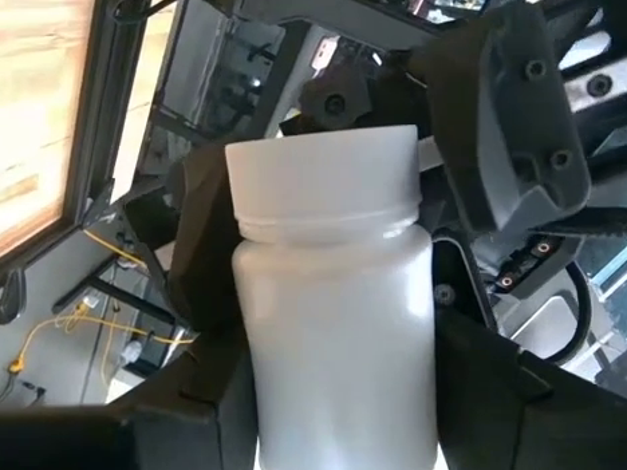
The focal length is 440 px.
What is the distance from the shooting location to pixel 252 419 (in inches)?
3.21

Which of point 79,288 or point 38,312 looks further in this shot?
point 79,288

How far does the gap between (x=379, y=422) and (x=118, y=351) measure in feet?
16.367

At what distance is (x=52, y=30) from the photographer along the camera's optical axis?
14.95 inches

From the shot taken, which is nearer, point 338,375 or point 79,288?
point 338,375

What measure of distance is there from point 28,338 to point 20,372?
12.24 inches

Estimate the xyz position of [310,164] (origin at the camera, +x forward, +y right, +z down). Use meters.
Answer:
(0.069, -0.001, -0.011)

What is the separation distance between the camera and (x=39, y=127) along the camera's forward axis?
424 mm

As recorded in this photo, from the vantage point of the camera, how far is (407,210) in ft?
0.252

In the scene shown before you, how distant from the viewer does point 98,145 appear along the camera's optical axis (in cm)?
52.6

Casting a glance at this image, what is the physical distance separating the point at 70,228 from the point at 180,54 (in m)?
2.390

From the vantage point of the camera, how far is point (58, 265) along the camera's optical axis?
2479 millimetres

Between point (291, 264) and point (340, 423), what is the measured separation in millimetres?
29

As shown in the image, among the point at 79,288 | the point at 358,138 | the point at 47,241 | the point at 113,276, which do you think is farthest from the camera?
the point at 113,276

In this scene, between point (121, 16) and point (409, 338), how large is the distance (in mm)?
487

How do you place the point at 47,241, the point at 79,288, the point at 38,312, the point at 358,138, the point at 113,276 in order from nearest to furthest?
the point at 358,138, the point at 47,241, the point at 38,312, the point at 79,288, the point at 113,276

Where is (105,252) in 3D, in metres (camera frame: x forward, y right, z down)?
(3.063, -1.486, 0.124)

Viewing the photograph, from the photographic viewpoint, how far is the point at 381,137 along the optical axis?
71 millimetres

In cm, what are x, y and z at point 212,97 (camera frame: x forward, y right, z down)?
(333.8, -78.0, -106.2)

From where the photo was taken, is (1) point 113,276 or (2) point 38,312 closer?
(2) point 38,312

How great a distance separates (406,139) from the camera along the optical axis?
0.075m

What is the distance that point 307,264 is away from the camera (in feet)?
0.236
